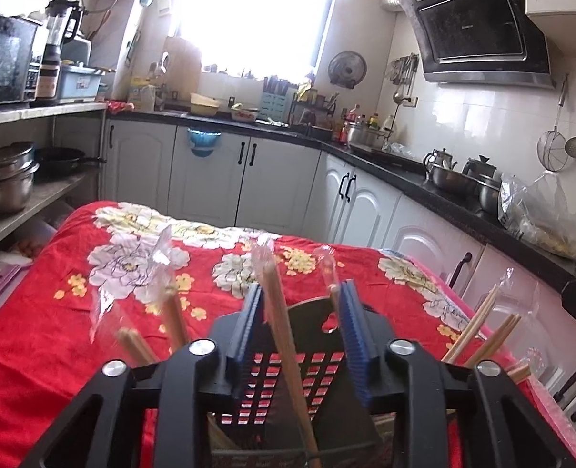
| the spot at pixel (239, 423) z-depth | 8.3 inches |
| the spot at pixel (120, 249) to the spot at pixel (173, 324) straight line | 15.4 inches |
| the dark slotted utensil basket seen at (345, 422) to the spot at pixel (389, 89) straight line | 88.4 inches |
